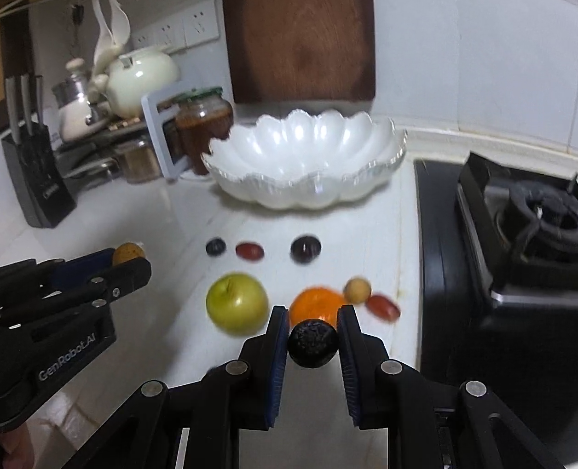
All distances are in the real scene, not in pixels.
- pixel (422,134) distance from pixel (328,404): 45.7 cm
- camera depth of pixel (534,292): 17.2 cm
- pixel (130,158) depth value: 47.7 cm
